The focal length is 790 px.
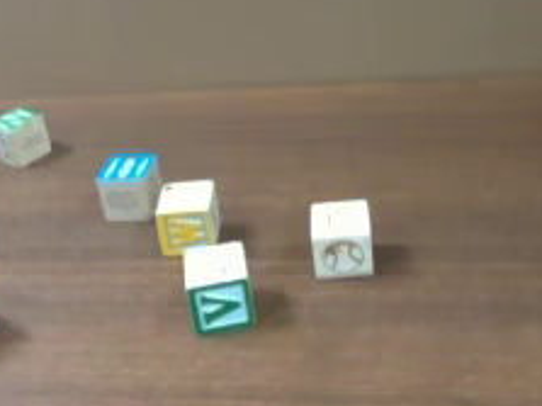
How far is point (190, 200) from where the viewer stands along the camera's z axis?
1.440 ft

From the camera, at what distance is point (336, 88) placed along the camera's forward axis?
611 mm

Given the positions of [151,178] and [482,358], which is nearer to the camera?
[482,358]

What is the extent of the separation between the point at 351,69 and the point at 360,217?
9.44 inches

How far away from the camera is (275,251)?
17.30 inches

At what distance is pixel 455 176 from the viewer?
482 mm

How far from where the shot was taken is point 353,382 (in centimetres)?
35.2

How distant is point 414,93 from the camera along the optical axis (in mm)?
586

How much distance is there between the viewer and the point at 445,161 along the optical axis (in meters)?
0.497

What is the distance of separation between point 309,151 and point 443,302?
17.7 centimetres

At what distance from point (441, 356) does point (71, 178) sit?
0.290m

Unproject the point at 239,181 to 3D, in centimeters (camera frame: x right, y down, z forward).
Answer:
(-1.9, -1.5, 50.9)

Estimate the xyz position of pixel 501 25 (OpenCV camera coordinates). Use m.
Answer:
(0.176, -0.135, 0.580)

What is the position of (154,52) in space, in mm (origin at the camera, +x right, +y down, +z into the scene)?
(-93, -122, 633)

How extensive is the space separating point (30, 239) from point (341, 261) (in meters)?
0.192

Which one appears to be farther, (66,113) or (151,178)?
(66,113)

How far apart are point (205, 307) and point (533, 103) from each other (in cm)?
30.0

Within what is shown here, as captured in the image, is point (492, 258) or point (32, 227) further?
point (32, 227)

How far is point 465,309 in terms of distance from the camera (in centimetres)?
38.1

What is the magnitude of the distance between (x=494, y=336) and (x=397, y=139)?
198 mm

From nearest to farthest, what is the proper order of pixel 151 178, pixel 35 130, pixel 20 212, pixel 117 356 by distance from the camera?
pixel 117 356
pixel 151 178
pixel 20 212
pixel 35 130

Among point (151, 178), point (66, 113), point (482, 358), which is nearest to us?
point (482, 358)

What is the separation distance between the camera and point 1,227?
0.498m
